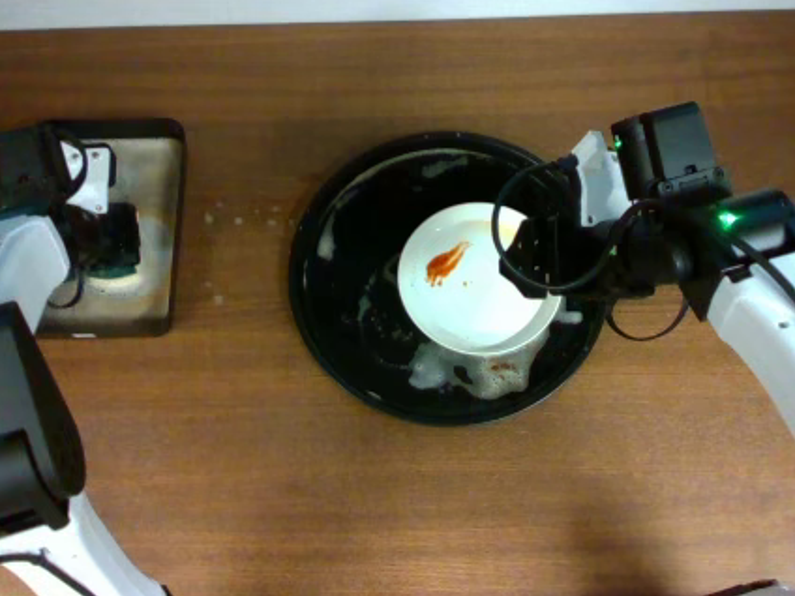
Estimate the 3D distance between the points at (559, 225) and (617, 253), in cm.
5.4
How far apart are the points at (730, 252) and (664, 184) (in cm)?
8.4
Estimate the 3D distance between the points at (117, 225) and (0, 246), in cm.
25.4
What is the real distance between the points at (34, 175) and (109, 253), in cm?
14.4
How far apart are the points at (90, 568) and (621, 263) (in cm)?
43.6
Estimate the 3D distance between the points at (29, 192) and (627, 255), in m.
0.51
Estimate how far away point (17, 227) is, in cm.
65.0
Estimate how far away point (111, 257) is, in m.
0.87
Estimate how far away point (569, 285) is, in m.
0.68
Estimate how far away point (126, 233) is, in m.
0.87
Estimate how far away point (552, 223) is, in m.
0.69
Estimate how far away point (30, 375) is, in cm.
50.1
